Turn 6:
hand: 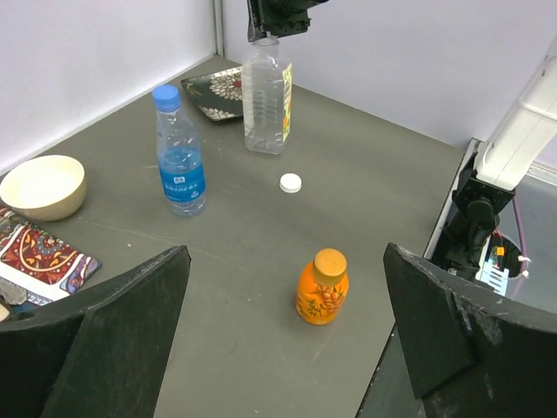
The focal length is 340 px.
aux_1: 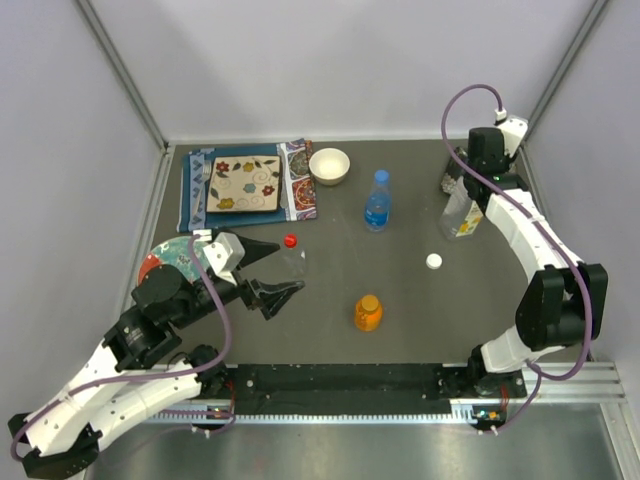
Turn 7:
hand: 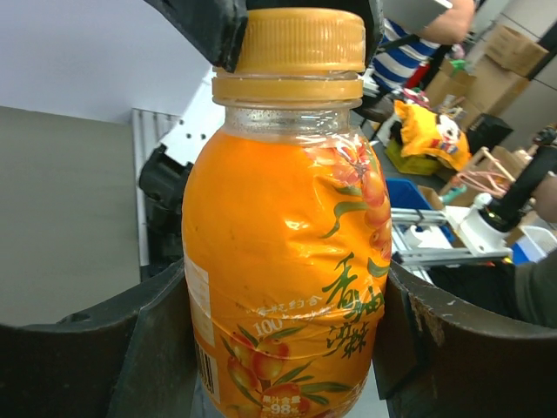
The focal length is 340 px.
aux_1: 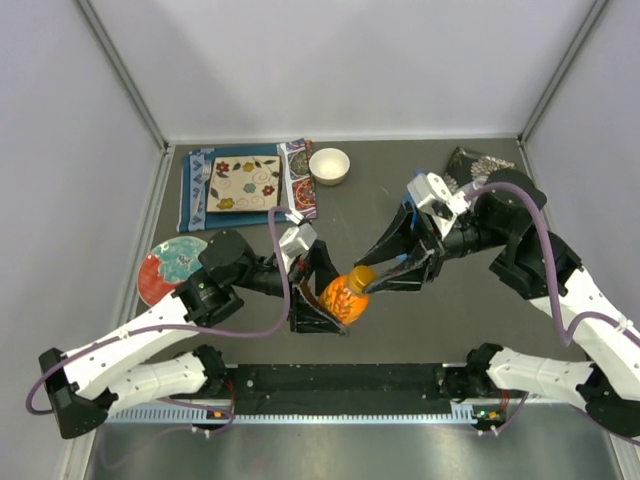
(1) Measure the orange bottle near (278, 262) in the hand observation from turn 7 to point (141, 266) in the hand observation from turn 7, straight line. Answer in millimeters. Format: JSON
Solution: {"answer_mm": 476}
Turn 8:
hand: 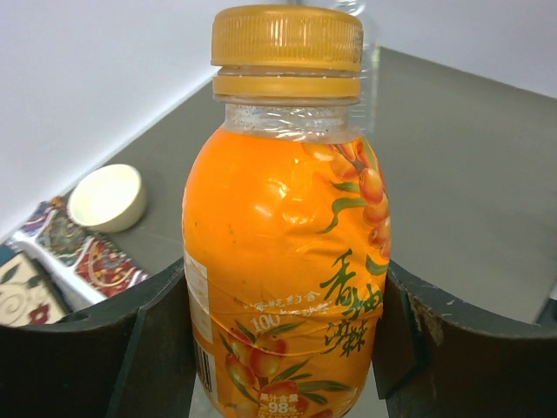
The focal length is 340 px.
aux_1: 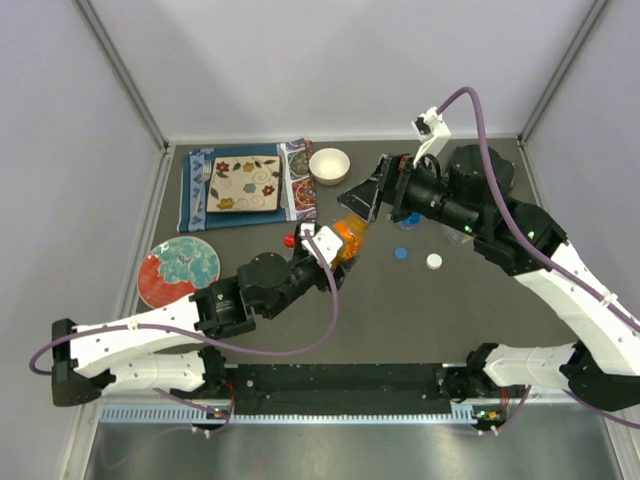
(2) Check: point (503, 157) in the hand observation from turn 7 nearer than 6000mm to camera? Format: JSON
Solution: {"answer": true}
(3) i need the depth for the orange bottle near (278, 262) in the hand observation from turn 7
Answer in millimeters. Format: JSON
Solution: {"answer_mm": 80}
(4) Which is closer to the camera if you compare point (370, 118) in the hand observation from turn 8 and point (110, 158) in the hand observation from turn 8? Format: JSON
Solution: {"answer": "point (370, 118) in the hand observation from turn 8"}
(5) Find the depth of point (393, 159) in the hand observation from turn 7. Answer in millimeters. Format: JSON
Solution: {"answer_mm": 2927}
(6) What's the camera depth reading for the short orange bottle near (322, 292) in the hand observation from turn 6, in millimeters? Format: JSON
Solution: {"answer_mm": 411}
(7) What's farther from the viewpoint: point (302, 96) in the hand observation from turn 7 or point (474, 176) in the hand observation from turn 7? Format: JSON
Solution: {"answer": "point (474, 176) in the hand observation from turn 7"}
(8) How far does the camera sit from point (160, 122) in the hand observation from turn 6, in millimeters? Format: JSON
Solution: {"answer_mm": 446}
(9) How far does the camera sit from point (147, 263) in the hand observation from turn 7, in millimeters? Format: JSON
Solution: {"answer_mm": 506}
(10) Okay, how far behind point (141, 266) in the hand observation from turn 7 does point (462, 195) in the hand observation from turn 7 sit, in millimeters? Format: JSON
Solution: {"answer_mm": 1804}
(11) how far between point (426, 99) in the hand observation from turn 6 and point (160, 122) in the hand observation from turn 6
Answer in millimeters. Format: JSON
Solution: {"answer_mm": 599}
